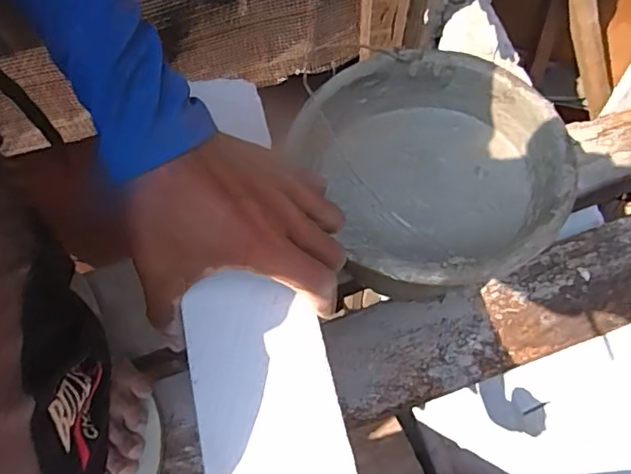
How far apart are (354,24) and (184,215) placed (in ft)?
2.219

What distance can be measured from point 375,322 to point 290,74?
489 mm

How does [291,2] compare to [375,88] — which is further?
[291,2]

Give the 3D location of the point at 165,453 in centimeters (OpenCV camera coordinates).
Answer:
(-15.2, 22.0, 55.0)

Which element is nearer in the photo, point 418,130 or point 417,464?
point 418,130

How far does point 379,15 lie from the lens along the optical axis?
80.7 centimetres

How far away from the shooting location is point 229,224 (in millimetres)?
293

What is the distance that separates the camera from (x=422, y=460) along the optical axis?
2045mm

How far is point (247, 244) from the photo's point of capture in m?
0.295

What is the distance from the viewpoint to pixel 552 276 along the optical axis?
0.614 meters

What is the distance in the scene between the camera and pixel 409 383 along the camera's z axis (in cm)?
57.5

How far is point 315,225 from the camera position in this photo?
13.02 inches

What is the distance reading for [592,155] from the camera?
0.677 metres

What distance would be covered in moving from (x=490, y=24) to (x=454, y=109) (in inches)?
15.73

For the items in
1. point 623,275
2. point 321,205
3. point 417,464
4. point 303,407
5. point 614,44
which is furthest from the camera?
point 417,464

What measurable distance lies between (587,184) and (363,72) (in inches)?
12.52

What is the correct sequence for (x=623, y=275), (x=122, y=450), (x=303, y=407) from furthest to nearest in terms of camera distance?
(x=623, y=275), (x=122, y=450), (x=303, y=407)

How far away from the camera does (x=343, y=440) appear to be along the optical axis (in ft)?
0.957

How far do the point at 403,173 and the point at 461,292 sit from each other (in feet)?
0.520

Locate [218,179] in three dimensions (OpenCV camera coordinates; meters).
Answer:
(-0.052, -0.031, 0.292)

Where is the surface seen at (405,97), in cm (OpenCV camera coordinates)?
(9.3, -14.3, 55.9)

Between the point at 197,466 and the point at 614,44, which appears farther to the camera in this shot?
the point at 614,44

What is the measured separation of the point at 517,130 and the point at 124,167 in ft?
1.294
